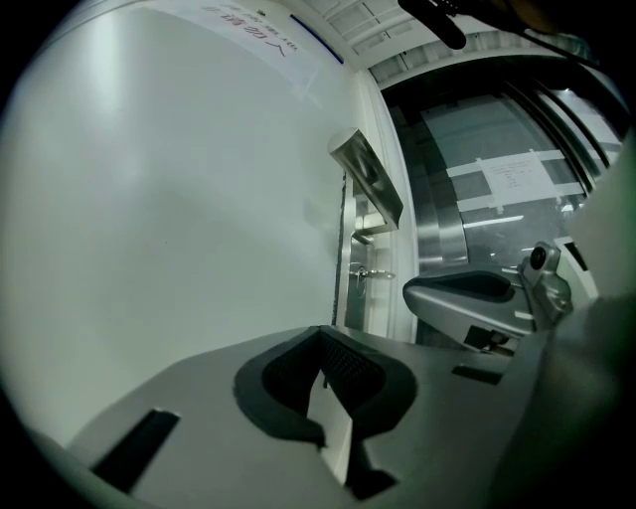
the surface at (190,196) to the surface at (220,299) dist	0.07 m
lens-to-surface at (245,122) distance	0.10 m
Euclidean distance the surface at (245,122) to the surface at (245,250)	0.11 m
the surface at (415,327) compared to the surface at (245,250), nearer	the surface at (245,250)
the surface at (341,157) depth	0.09 m
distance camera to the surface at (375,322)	0.20 m
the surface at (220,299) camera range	0.08 m
